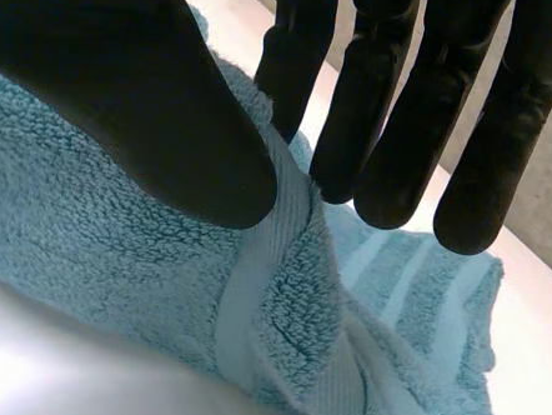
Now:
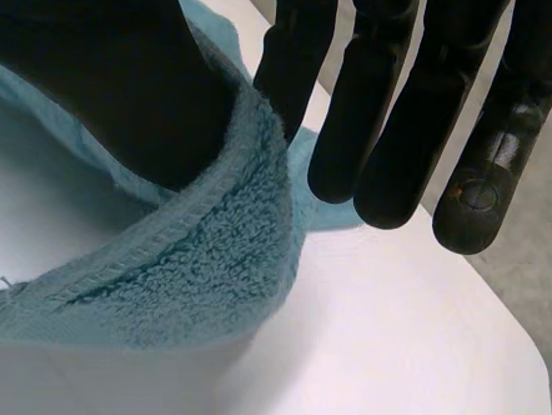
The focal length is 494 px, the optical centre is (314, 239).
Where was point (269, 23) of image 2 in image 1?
hidden
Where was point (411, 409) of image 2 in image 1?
out of view
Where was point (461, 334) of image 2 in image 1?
out of view
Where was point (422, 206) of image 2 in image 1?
out of view
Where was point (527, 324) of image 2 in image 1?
out of view
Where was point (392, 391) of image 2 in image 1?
out of view
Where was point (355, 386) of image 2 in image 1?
out of view
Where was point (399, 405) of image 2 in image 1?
out of view
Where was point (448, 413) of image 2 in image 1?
out of view
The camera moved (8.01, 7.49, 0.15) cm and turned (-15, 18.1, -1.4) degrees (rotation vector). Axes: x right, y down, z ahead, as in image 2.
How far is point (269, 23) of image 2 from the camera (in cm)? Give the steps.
In image 1: hidden, so can't triangulate
Depth by eye ≈ 67.8 cm
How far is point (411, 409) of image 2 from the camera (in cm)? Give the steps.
In image 1: out of view, so can't triangulate
Depth by eye ≈ 33.6 cm
